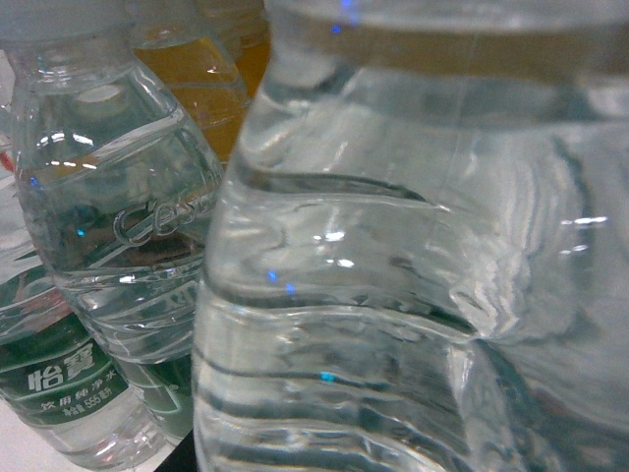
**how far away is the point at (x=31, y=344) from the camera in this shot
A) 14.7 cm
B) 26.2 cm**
A)

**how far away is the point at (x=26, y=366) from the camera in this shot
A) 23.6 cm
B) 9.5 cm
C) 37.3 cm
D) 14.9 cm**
D)

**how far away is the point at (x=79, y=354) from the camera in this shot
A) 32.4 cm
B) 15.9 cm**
B)

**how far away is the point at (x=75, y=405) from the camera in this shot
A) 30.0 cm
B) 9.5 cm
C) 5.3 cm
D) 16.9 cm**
D)

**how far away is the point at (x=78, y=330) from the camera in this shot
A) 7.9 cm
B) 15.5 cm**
B)

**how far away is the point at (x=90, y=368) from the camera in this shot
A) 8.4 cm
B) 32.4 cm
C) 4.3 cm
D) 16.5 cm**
D)

